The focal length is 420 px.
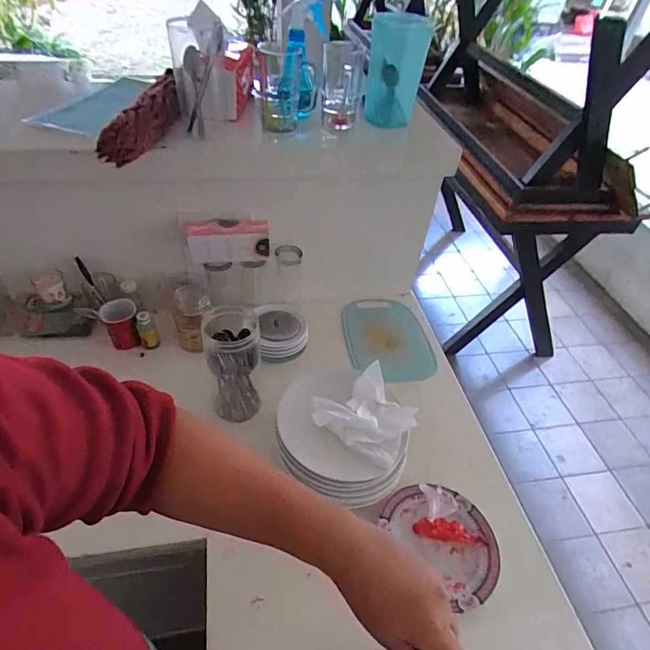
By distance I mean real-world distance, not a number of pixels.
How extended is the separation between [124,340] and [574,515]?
1.513 metres

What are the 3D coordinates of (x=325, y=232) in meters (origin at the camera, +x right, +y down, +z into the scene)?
(0.000, -0.191, 0.880)

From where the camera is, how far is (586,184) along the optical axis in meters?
1.415

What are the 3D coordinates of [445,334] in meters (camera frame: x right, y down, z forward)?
(0.578, 0.047, 2.066)

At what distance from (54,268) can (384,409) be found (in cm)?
66.0

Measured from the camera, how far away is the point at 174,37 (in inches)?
24.32

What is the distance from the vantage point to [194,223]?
78.6 centimetres

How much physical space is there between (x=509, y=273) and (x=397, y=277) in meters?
1.959

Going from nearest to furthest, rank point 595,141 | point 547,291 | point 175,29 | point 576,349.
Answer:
point 175,29
point 595,141
point 576,349
point 547,291

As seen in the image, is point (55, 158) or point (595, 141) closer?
point (55, 158)

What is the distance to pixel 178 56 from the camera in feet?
2.198

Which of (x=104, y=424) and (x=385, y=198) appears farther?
(x=385, y=198)

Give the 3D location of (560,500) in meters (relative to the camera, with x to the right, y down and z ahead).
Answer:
(0.809, 0.603, 1.479)

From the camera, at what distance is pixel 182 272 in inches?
33.70

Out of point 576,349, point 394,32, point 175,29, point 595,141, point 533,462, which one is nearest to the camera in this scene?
point 175,29

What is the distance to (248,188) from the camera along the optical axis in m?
0.771

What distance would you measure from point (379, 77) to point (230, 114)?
0.296 meters

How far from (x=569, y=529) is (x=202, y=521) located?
146.7 centimetres

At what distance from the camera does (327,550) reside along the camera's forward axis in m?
0.344

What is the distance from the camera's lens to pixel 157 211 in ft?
2.487

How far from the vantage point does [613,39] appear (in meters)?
1.162

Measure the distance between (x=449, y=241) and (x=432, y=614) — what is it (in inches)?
98.35

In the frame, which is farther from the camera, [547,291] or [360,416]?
[547,291]
